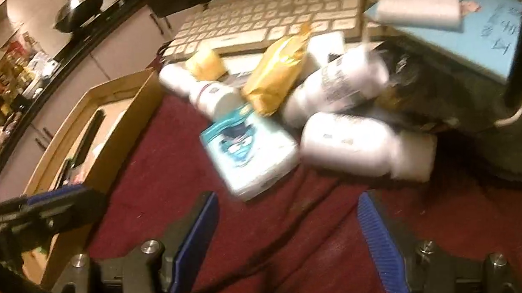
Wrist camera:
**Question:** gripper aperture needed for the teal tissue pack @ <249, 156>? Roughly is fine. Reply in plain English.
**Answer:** roughly 2 inches

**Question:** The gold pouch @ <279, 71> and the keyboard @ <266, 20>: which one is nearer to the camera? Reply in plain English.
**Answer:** The gold pouch is closer to the camera.

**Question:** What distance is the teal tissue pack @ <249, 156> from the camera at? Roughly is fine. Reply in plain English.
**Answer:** Somewhere near 7 inches.

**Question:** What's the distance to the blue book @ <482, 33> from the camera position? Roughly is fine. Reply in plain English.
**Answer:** 6 inches.

